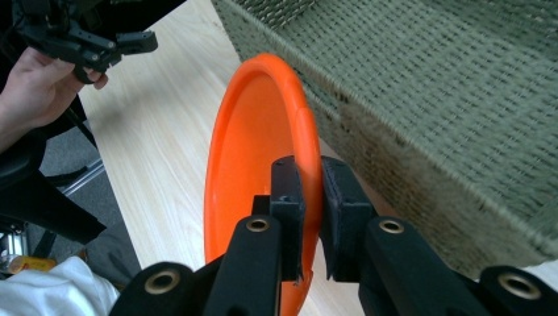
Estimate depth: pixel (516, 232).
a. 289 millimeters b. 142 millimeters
b. 142 millimeters

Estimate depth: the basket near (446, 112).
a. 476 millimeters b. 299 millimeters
b. 299 millimeters

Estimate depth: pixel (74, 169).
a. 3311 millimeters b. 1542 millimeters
b. 1542 millimeters

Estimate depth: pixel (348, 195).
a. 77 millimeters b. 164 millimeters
a. 77 millimeters

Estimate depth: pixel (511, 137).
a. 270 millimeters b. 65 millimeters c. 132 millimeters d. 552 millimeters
a. 270 millimeters

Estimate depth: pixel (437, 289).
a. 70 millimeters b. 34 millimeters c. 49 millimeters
c. 49 millimeters

